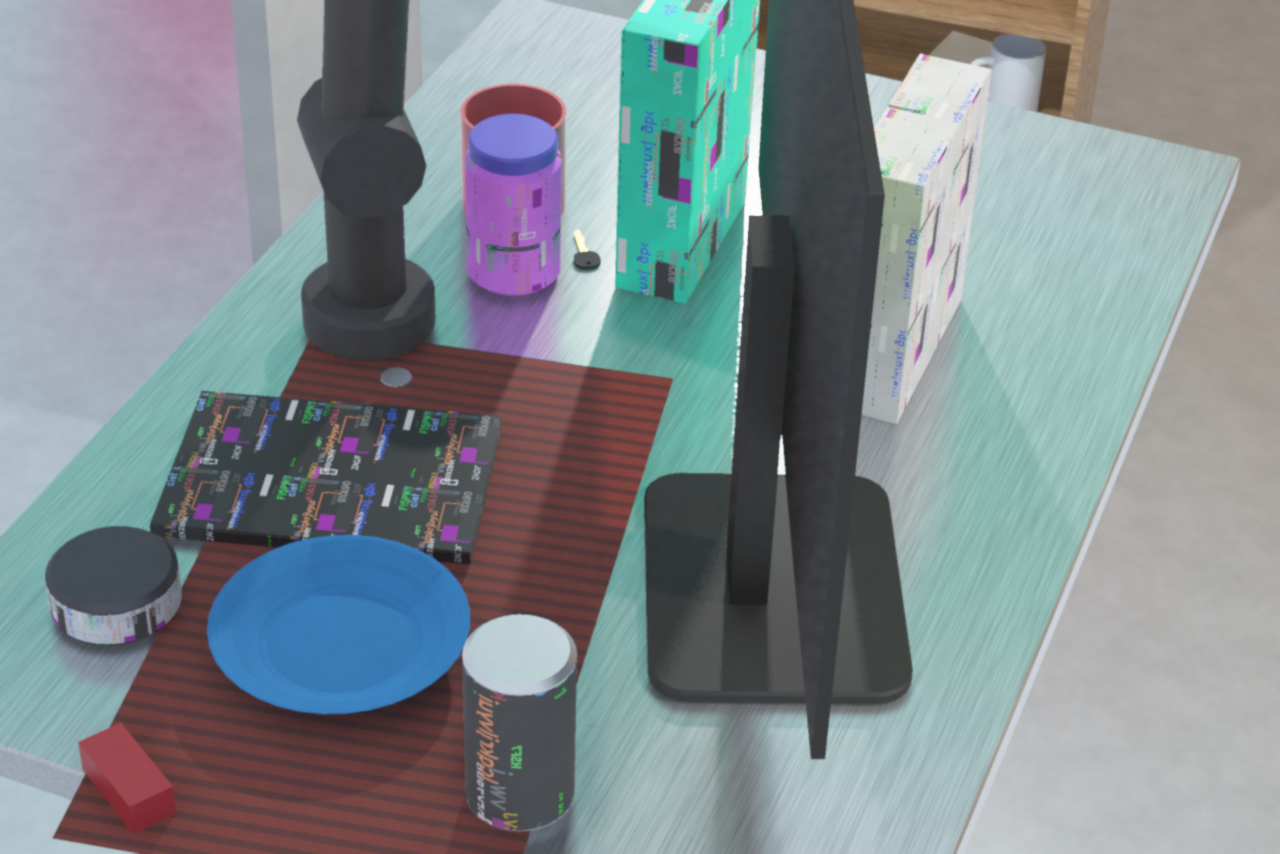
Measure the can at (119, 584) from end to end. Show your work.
Real size ≈ 8.3 cm
Endpoints: (48, 595), (179, 575)
Size in pixels = √((179 − 48)² + (595 − 575)²) = 133 px
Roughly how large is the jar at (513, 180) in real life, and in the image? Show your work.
Real size ≈ 13.8 cm
Endpoints: (513, 114), (513, 295)
Size in pixels = 295 − 114 = 181 px
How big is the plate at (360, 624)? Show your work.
Real size ≈ 16.6 cm
Endpoints: (208, 624), (469, 624)
Size in pixels = 469 − 208 = 261 px
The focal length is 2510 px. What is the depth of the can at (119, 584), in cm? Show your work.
Depth = focal length × real size ÷ size in pixels = 2510 × 8.3 ÷ 133 = 156.6 cm
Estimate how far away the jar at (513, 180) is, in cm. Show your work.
Depth = focal length × real size ÷ size in pixels = 2510 × 13.8 ÷ 181 = 191.4 cm
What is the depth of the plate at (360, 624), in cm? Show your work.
Depth = focal length × real size ÷ size in pixels = 2510 × 16.6 ÷ 261 = 159.6 cm
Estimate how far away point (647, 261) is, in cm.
191.9
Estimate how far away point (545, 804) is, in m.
1.49
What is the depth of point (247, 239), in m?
3.60
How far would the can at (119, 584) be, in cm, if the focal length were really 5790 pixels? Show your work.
Depth = focal length × real size ÷ size in pixels = 5790 × 8.3 ÷ 133 = 361.3 cm
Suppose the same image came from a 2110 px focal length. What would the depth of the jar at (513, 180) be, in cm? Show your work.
Depth = focal length × real size ÷ size in pixels = 2110 × 13.8 ÷ 181 = 160.9 cm
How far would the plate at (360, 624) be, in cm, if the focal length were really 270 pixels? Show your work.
Depth = focal length × real size ÷ size in pixels = 270 × 16.6 ÷ 261 = 17.2 cm
